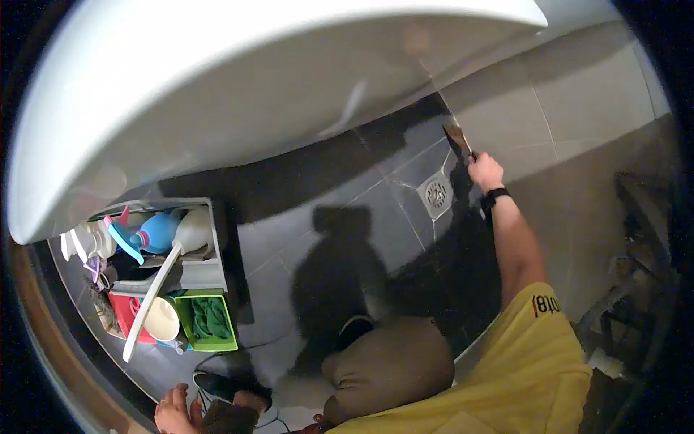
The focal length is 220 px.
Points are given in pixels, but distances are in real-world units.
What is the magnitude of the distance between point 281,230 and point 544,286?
0.487m

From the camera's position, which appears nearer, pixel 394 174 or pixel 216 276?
pixel 216 276

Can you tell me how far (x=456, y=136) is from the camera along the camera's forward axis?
1.794ft

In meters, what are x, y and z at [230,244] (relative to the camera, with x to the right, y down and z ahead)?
(-0.249, 0.057, 0.424)

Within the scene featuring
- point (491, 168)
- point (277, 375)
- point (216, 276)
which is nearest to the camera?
point (216, 276)

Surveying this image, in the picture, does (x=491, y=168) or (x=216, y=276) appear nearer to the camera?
(x=216, y=276)

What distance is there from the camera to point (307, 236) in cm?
47.1

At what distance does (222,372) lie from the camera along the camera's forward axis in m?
0.419

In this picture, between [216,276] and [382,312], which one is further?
[382,312]

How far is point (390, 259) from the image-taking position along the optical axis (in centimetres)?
52.9

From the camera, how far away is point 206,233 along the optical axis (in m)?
0.313

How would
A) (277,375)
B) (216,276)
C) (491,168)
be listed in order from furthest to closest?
1. (277,375)
2. (491,168)
3. (216,276)

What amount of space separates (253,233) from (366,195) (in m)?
0.261

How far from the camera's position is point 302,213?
46.4cm

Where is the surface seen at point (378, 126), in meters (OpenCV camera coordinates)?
(0.071, -0.210, 0.483)

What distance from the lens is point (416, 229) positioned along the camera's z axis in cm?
54.2

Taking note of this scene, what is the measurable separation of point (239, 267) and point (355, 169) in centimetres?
33.3

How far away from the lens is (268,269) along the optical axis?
1.473 ft

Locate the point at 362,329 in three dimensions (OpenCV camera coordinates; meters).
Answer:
(0.039, 0.288, 0.519)

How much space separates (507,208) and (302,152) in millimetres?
425

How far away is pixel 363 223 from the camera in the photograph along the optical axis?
0.504m

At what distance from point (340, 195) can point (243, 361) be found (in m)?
0.496

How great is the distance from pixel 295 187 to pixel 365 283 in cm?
27.3
